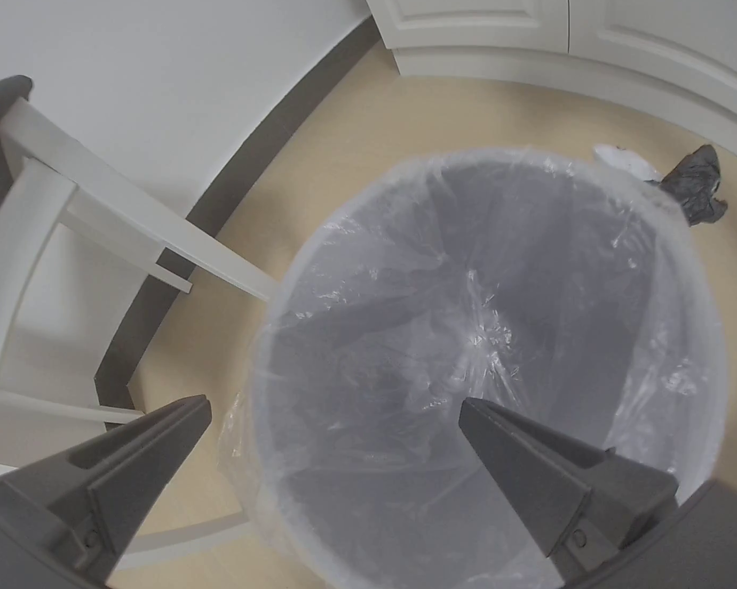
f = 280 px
Seen from the camera, point (384, 26) lies at a depth of 17.5 in.
Subtracting the depth of point (160, 88) from that of point (240, 58) gives 3.5 in.
Between point (524, 189) and point (201, 375), the nearer to the camera turns out to be point (524, 189).
Point (474, 85) appears at a camera distance of 19.2 in.
The image puts point (212, 165) at a depth of 20.3 in.
The distance separating point (240, 58) and point (384, 26) is roughly 13.1 in.
